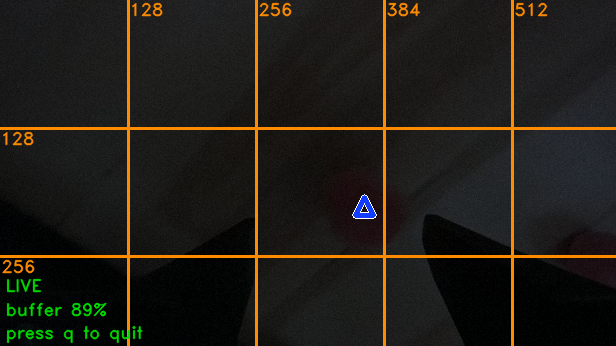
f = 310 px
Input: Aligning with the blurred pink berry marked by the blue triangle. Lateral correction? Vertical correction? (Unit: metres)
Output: 0.010 m right, 0.005 m up
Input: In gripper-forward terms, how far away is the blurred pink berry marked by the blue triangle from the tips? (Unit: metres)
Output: 0.009 m
